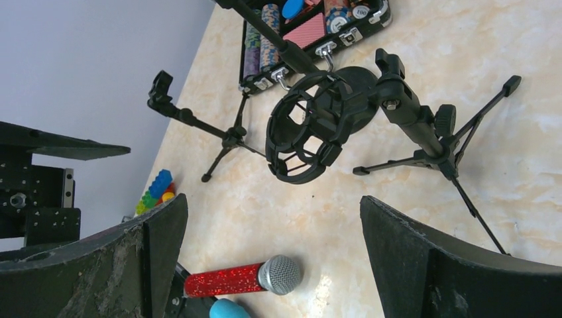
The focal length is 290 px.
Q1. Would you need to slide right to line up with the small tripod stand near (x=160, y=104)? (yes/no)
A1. no

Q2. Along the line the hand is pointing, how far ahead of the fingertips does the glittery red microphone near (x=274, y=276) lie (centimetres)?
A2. approximately 4.3 centimetres

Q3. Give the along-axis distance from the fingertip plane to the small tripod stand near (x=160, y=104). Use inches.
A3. approximately 10.3 inches

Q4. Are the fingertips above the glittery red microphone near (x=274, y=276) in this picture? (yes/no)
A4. yes

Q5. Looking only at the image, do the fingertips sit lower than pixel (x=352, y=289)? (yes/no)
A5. no

